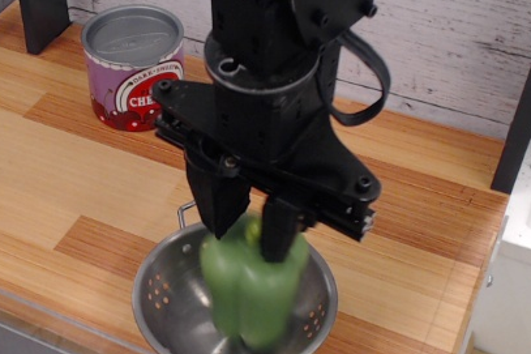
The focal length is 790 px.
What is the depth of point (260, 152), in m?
0.30
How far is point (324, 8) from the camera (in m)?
0.24
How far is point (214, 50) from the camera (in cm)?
27.3
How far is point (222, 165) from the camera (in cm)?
33.1
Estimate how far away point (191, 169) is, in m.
0.33
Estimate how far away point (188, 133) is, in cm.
33.4
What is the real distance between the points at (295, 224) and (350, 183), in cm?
3.0
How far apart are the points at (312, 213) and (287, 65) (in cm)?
7.3
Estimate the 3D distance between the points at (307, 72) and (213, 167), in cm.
7.3
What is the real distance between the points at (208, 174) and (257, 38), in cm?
8.4
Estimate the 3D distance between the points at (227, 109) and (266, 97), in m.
0.03
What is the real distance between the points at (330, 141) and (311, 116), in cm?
1.2
